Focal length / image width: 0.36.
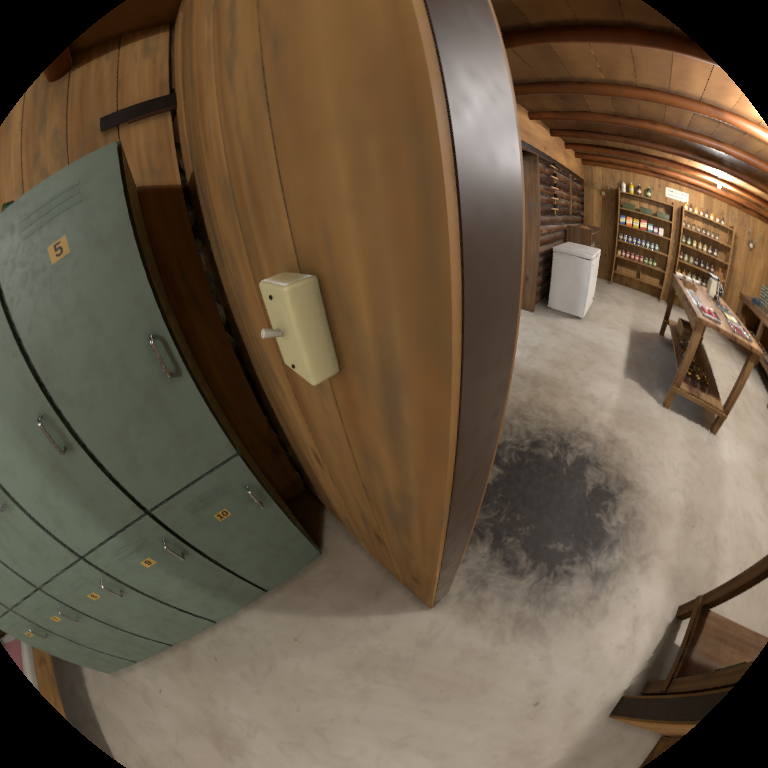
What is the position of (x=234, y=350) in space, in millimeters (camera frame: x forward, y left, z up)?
(1055, 630, 141)

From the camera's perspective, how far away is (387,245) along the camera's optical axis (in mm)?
173

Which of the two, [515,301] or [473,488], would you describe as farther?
[473,488]

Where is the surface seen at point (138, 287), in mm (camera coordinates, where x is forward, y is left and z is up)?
(387, 499, 196)

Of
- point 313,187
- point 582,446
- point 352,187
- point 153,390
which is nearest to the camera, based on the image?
point 352,187

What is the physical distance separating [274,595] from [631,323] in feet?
15.26

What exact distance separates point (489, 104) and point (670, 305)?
418.3 cm

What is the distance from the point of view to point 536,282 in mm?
2871

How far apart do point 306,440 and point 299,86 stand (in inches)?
30.06

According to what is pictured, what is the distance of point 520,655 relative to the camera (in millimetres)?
663

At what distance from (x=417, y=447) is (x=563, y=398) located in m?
2.08

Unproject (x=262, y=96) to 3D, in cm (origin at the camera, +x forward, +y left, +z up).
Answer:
(16.1, 12.9, 30.6)

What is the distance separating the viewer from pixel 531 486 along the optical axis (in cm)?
135.1

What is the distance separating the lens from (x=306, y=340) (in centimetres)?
27.8

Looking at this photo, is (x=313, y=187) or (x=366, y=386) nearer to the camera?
(x=313, y=187)

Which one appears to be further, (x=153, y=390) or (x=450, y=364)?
(x=153, y=390)

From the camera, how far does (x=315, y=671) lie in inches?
28.05

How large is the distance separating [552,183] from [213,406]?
4.18 m

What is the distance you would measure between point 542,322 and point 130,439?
3.57 m

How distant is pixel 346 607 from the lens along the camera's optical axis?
97.8 cm

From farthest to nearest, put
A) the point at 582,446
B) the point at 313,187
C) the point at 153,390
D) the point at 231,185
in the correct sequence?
the point at 582,446 → the point at 153,390 → the point at 231,185 → the point at 313,187

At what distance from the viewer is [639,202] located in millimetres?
2782

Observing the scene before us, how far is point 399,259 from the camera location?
17.2cm
